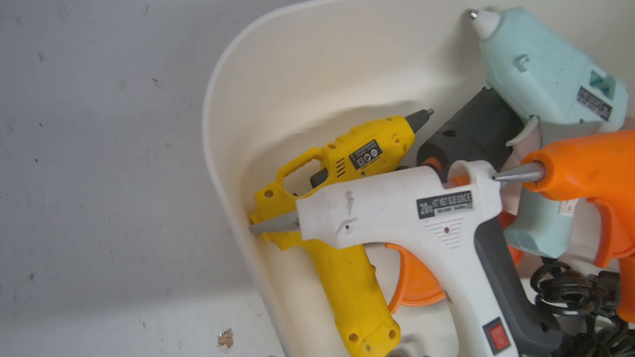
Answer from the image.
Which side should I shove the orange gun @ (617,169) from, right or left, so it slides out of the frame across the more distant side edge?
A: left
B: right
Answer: B
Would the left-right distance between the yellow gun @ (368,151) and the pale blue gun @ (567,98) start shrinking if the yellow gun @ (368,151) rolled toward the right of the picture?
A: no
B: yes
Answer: B
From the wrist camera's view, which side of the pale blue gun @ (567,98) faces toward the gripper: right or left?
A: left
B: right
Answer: A
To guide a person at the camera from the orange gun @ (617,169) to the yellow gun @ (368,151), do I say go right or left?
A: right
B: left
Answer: B
